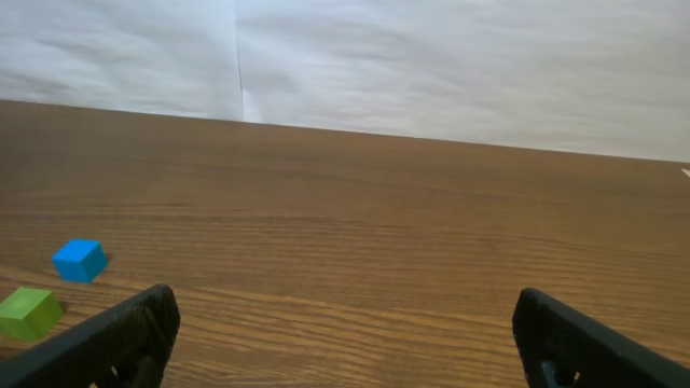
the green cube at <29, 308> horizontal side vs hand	left
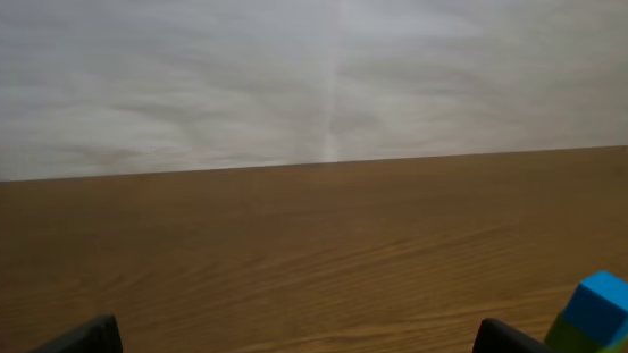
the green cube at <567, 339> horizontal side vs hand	right
